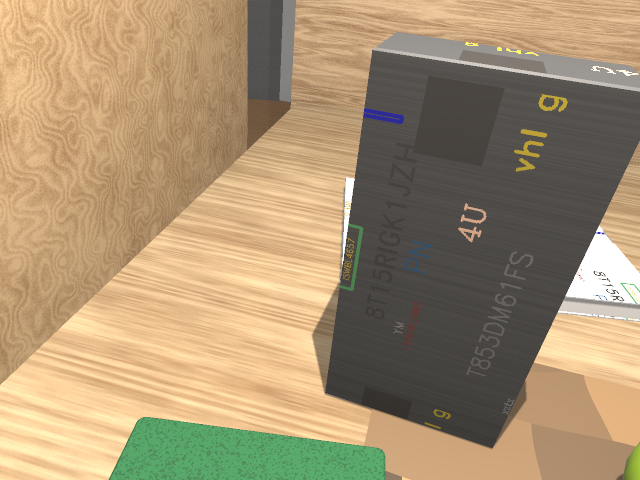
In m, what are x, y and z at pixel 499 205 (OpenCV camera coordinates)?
(0.064, -0.012, 0.167)

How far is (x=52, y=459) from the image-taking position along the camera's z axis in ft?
0.680

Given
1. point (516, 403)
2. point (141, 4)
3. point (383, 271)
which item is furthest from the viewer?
point (141, 4)

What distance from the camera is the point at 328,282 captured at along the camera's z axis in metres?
0.329

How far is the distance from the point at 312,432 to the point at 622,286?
0.805 ft

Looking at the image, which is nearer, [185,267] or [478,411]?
[478,411]

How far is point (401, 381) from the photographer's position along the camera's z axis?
0.225 m

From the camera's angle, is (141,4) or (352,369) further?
(141,4)

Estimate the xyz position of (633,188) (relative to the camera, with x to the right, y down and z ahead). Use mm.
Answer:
(343, -56, 514)

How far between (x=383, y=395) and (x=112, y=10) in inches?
14.52

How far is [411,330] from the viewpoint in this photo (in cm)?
20.8

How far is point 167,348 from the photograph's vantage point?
10.48 inches

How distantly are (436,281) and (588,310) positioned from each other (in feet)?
0.627

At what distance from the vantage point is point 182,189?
57.2cm

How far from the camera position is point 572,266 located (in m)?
0.169

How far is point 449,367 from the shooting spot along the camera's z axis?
211mm

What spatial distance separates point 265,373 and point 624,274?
270mm
